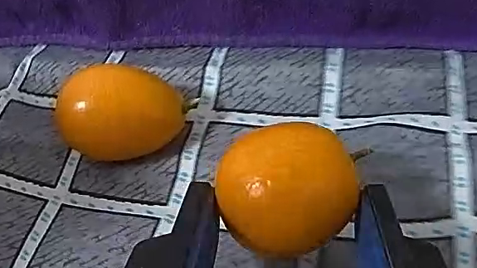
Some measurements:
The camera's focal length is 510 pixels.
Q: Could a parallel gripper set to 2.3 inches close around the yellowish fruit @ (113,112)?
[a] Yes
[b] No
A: [a] Yes
